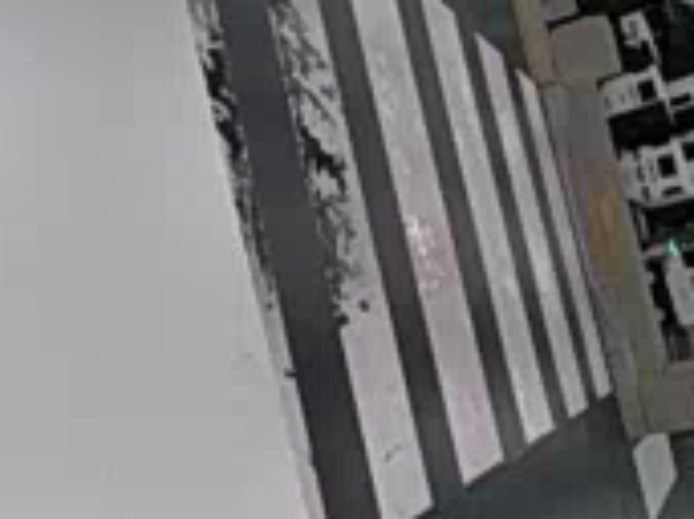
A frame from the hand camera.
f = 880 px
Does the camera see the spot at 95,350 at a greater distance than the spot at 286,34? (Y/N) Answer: N
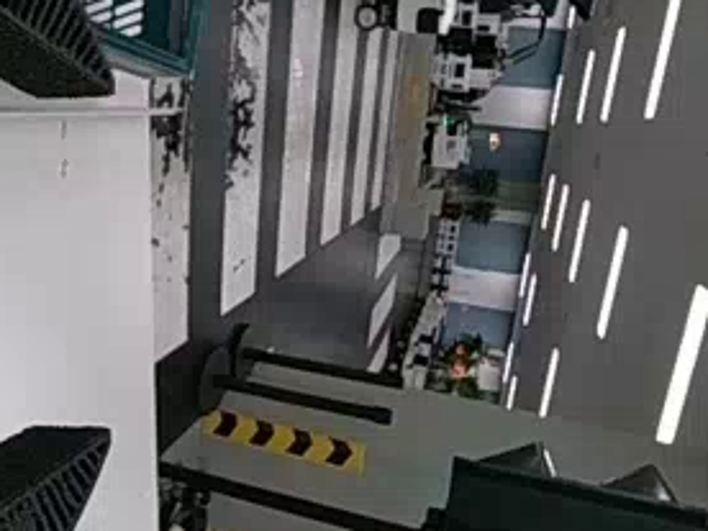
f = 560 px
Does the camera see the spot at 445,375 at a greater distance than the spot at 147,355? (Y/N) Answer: Y
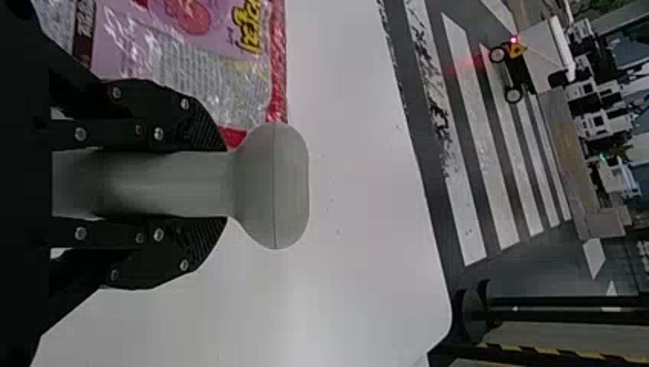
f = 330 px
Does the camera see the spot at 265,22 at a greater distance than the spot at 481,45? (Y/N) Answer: N
